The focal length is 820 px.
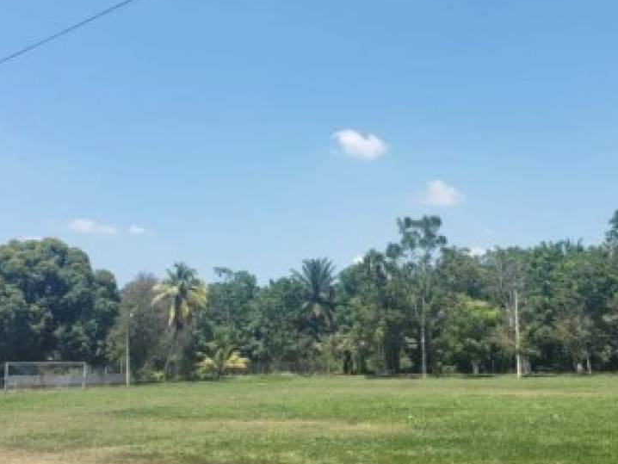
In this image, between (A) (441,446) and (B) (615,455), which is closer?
(B) (615,455)

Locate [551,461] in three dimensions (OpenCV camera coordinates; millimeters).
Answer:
(4259, 4041, 14133)

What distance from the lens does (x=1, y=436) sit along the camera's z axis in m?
23.6

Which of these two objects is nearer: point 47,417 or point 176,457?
point 176,457

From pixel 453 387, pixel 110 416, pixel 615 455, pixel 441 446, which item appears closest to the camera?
pixel 615 455

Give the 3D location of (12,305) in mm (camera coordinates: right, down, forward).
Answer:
(-26487, 6586, 74726)

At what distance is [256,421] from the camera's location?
2610 cm

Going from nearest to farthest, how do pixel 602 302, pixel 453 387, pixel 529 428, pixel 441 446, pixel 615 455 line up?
pixel 615 455
pixel 441 446
pixel 529 428
pixel 453 387
pixel 602 302

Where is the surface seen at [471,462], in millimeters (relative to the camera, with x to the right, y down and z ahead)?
(2898, 4121, 14427)

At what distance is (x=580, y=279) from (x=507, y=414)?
5333 cm

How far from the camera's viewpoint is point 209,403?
38570 millimetres

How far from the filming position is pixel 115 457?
56.8ft

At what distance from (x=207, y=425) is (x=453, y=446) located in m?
10.2

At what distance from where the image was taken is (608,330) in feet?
246

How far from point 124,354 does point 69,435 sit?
5794 centimetres

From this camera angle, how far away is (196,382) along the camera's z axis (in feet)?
251

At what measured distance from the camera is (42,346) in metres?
79.6

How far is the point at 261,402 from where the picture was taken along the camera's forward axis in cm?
3729

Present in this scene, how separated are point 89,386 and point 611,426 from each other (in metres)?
59.1

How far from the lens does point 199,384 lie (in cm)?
7089

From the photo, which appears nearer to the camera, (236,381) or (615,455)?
(615,455)

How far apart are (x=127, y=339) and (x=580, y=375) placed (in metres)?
41.7

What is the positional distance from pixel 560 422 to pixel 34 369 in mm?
60194
